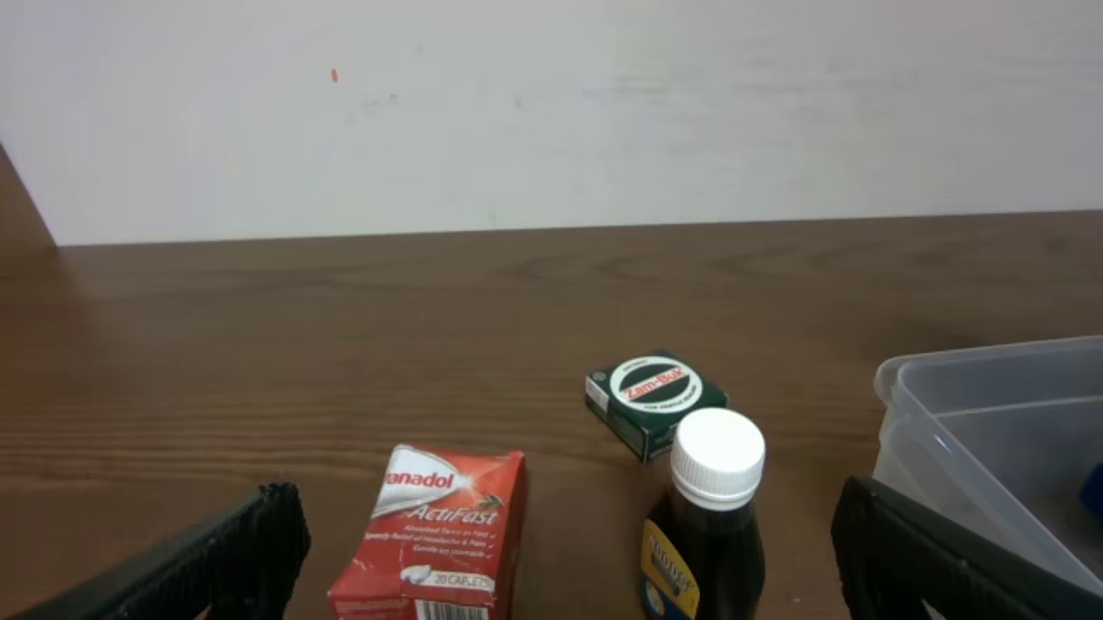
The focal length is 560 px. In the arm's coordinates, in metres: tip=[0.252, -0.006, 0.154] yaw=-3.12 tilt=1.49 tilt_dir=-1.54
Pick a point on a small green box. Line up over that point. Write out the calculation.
Small green box: pixel (648, 390)
Spot straight below the gripper: below the picture
Gap right in the picture ~ 0.054 m
Gap up in the picture ~ 0.206 m
Picture right, in the arm's axes = (cos(yaw), sin(yaw)) = (cos(-3.12), sin(-3.12)) = (-1.000, -0.022)
Picture up, in the arm's axes = (-sin(yaw), cos(yaw)) = (0.022, -1.000)
Move = gap right * picture right + gap up * picture up = 0.054 * (-1.000, -0.022) + 0.206 * (0.022, -1.000) = (-0.049, -0.207) m
Target = tip + move = (0.252, -0.006) + (-0.049, -0.207) = (0.203, -0.213) m
Distance to move = sqrt((-0.049)**2 + (-0.207)**2) = 0.213 m
Lined up before the move (within 0.02 m)? 0.213 >= 0.02, so no
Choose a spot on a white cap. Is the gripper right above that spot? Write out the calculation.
White cap: pixel (717, 455)
Spot straight below the gripper: below the picture
Gap right in the picture ~ 0.052 m
Gap up in the picture ~ 0.068 m
Picture right, in the arm's axes = (cos(yaw), sin(yaw)) = (cos(-3.12), sin(-3.12)) = (-1.000, -0.022)
Picture up, in the arm's axes = (-sin(yaw), cos(yaw)) = (0.022, -1.000)
Move = gap right * picture right + gap up * picture up = 0.052 * (-1.000, -0.022) + 0.068 * (0.022, -1.000) = (-0.051, -0.069) m
Target = tip + move = (0.252, -0.006) + (-0.051, -0.069) = (0.201, -0.075) m
Distance to move = sqrt((-0.051)**2 + (-0.069)**2) = 0.086 m
Lined up (within 0.02 m)? 0.086 >= 0.02, so no
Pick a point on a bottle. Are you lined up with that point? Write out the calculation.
Bottle: pixel (702, 562)
Spot straight below the gripper: below the picture
Gap right in the picture ~ 0.051 m
Gap up in the picture ~ 0.060 m
Picture right, in the arm's axes = (cos(yaw), sin(yaw)) = (cos(-3.12), sin(-3.12)) = (-1.000, -0.022)
Picture up, in the arm's axes = (-sin(yaw), cos(yaw)) = (0.022, -1.000)
Move = gap right * picture right + gap up * picture up = 0.051 * (-1.000, -0.022) + 0.060 * (0.022, -1.000) = (-0.050, -0.061) m
Target = tip + move = (0.252, -0.006) + (-0.050, -0.061) = (0.202, -0.067) m
Distance to move = sqrt((-0.050)**2 + (-0.061)**2) = 0.079 m
Lined up (within 0.02 m)? 0.079 >= 0.02, so no
